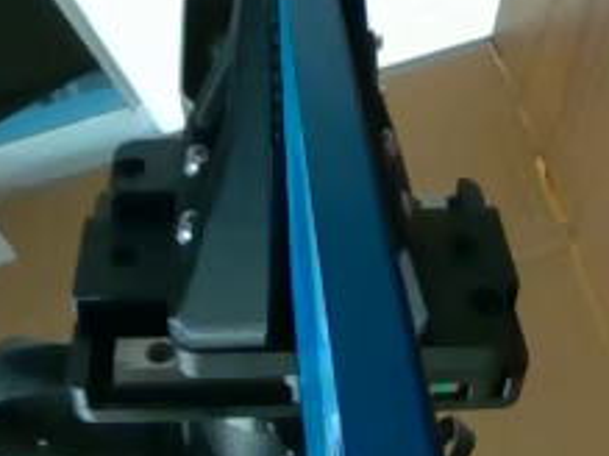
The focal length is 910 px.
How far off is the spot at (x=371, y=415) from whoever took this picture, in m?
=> Estimated at 0.08 m.
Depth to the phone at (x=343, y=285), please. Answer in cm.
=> 9 cm.
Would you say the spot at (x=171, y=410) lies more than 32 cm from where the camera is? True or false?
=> false
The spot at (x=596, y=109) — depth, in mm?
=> Roughly 672 mm from the viewpoint.
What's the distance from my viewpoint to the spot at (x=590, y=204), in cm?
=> Roughly 76 cm.
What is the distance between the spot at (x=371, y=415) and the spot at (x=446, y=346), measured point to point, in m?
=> Roughly 0.11 m in a straight line.
